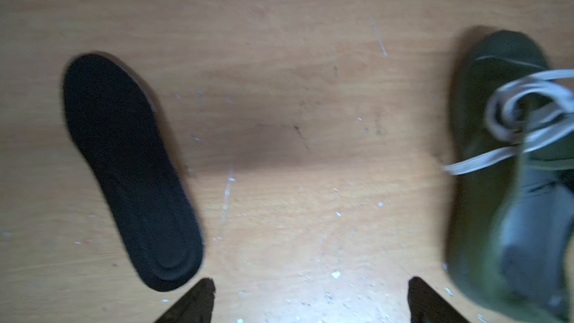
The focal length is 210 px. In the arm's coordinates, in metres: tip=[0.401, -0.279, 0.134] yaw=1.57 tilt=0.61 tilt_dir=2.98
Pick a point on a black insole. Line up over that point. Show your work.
Black insole: pixel (127, 173)
Going straight down, the gripper lands at: (291, 236)
Gap right in the picture ≈ -0.160 m
Gap up in the picture ≈ 0.060 m
Picture right, in the arm's axes = (cos(yaw), sin(yaw)) = (cos(1.57), sin(1.57)) = (0.001, 1.000)
Picture up, in the arm's axes = (-sin(yaw), cos(yaw)) = (-1.000, 0.001)
Move = gap right · picture right + gap up · picture up = -0.160 · (0.001, 1.000) + 0.060 · (-1.000, 0.001) = (-0.060, -0.160) m
New position = tip + move = (0.401, -0.279) + (-0.060, -0.160) = (0.341, -0.439) m
Distance to move = √((-0.060)² + (-0.160)²) = 0.171 m
Lined up before the move (within 0.02 m)? 0.171 ≥ 0.02, so no
